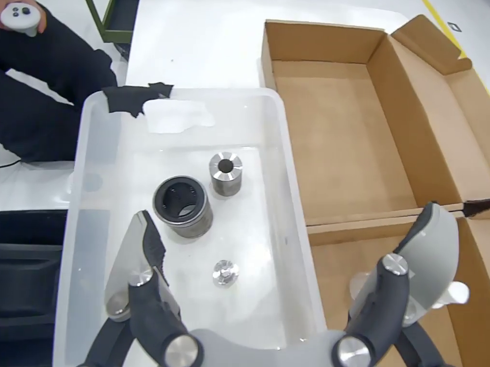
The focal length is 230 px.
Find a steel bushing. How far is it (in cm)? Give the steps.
Pixel: (225, 176)
Edge pixels: (210, 174), (242, 174)
Size in pixels = 242 - 210 = 32 px
Real size ≈ 3.5 cm
Distance from the camera = focal length · real size / size in pixels = 230 · 3.5 / 32 = 25.2 cm
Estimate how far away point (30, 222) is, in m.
0.496
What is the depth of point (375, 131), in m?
0.375
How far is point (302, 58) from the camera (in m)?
0.403
